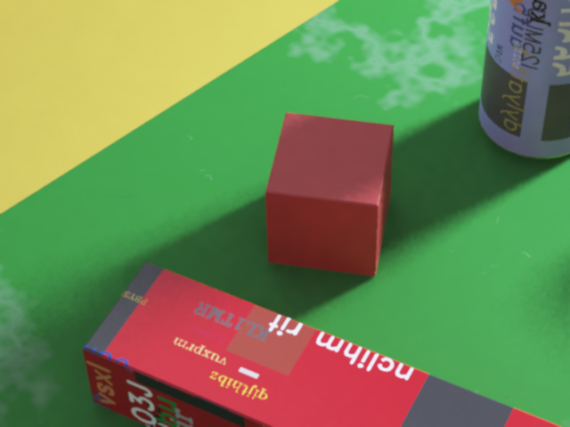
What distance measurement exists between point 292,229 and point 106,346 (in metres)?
0.099

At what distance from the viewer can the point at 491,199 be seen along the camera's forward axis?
68.1 cm

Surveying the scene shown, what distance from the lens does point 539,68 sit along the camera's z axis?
65.0 centimetres

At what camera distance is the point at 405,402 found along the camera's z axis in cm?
56.7

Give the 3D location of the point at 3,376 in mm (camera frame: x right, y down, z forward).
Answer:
(-114, 66, 624)

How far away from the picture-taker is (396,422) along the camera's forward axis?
56.1cm

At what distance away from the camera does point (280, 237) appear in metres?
0.645

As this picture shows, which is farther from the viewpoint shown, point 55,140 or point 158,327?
point 55,140

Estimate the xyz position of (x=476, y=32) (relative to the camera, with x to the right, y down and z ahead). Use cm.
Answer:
(9.3, -8.8, 75.2)

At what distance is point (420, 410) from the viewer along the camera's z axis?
1.852 feet

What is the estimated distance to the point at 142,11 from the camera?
1885mm

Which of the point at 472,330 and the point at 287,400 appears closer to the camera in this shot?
the point at 287,400

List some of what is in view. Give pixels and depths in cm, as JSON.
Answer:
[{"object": "cube", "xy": [329, 193], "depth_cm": 62.4}]

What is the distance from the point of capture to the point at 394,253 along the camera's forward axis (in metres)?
0.662

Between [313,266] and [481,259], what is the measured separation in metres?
0.072

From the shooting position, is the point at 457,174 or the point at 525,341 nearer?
the point at 525,341

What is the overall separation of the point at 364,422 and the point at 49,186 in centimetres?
20.7

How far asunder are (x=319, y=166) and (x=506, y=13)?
101 millimetres
